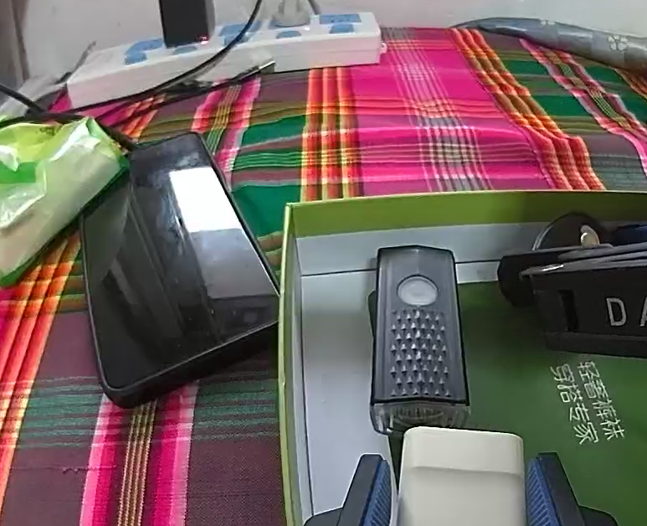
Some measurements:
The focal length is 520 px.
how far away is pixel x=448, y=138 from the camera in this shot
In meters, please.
0.266 m
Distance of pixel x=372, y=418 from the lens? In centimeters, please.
13.7 cm
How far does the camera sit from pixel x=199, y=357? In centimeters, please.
16.9 cm
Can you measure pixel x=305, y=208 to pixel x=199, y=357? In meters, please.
0.062 m
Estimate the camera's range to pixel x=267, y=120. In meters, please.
0.310 m
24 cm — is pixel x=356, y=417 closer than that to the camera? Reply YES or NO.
YES
